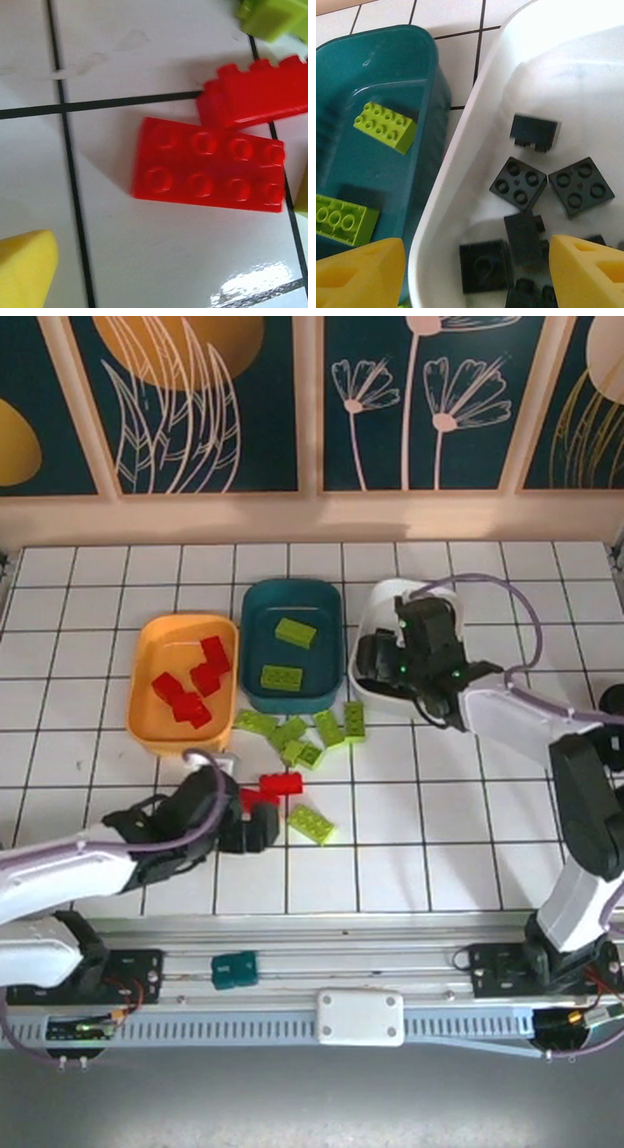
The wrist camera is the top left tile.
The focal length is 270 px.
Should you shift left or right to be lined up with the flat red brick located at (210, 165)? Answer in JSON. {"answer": "right"}
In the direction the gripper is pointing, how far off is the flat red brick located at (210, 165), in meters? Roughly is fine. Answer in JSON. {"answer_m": 0.02}
